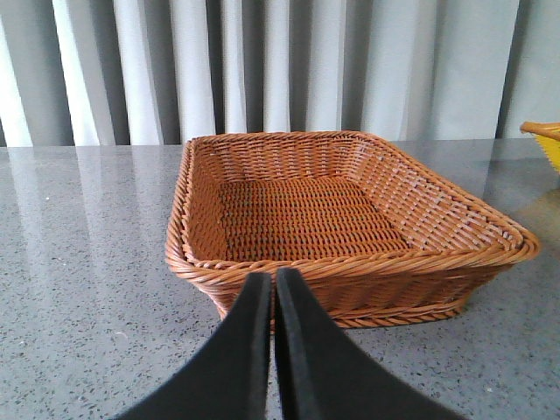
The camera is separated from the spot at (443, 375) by 26 centimeters.
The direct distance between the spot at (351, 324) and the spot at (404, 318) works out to 4 centimeters.
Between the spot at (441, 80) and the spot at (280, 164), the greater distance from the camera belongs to the spot at (441, 80).
